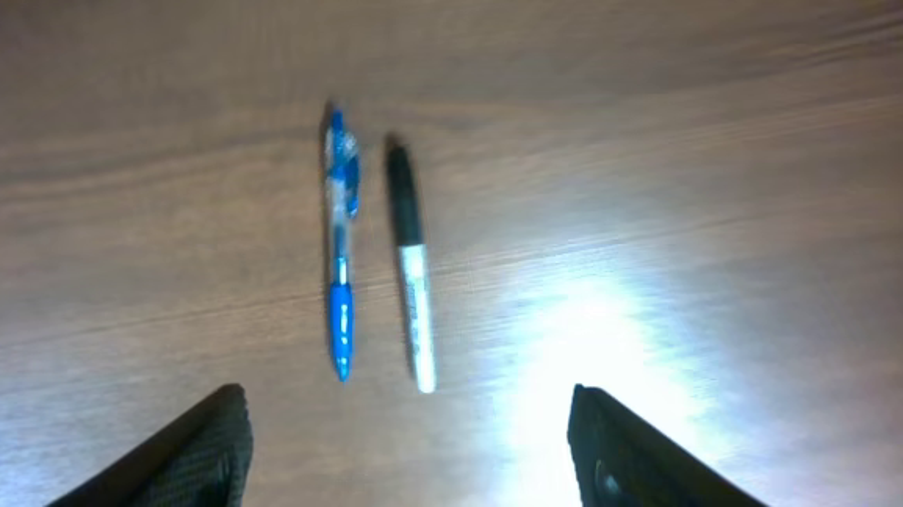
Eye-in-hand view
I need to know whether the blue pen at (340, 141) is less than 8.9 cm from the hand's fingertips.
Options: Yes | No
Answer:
No
